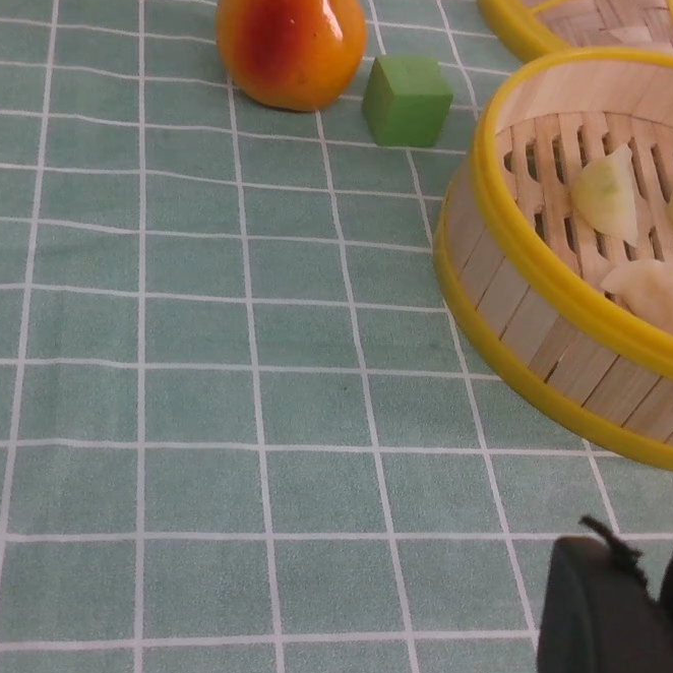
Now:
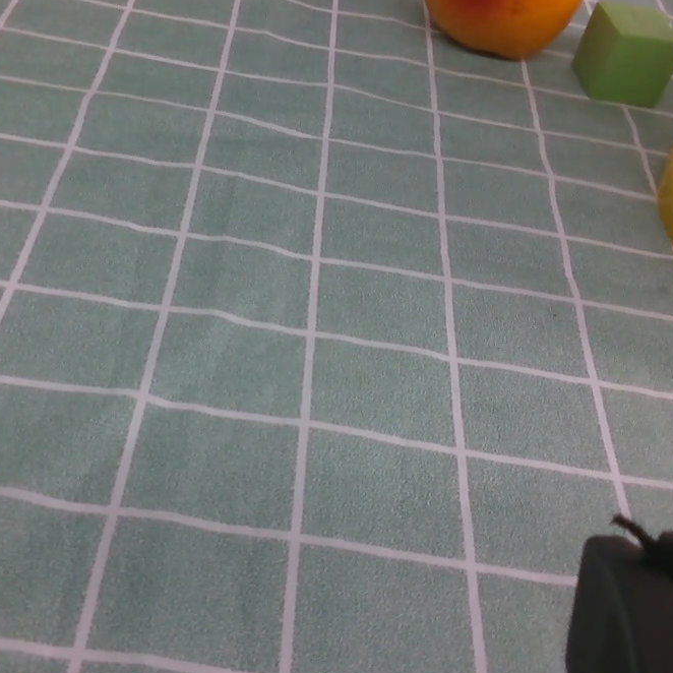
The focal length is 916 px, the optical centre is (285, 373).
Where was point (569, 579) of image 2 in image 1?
[353, 634]
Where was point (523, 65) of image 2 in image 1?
[317, 116]
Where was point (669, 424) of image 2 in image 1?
[434, 478]
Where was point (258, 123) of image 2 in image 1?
[80, 225]
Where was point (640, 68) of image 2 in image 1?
[416, 120]
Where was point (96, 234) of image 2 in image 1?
out of view
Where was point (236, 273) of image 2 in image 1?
[72, 395]
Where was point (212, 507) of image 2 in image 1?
[70, 628]
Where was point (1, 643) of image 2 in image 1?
out of view
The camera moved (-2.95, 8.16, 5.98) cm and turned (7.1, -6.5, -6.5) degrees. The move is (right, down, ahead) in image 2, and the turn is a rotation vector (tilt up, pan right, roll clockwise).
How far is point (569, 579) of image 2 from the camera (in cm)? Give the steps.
Match in image 1: (353, 634)
Lens distortion: small
Without the rotation = (353, 634) rotated by (-7.1, 6.5, 6.5) degrees = (426, 779)
Shift in y = 779 - 579 = 200 px
Pixels from centre = 779 - 373 = 406 px
Depth = (focal length · move down - pixels from centre · move ahead) / shift = (916 · 8.16 - 406 · 5.98) / 200 = (7474.56 - 2427.88) / 200 = 5046.68 / 200 = 25.2 cm
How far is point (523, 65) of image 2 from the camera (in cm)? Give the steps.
Match in image 1: (317, 116)
Lens distortion: small
Without the rotation = (317, 116) rotated by (-7.1, 6.5, 6.5) degrees = (442, 243)
Shift in y = 243 - 65 = 178 px
Pixels from centre = 243 - 373 = -130 px
Depth = (focal length · move down - pixels from centre · move ahead) / shift = (916 · 8.16 - (-130) · 5.98) / 178 = (7474.56 - (-777.4)) / 178 = 8251.96 / 178 = 46.4 cm
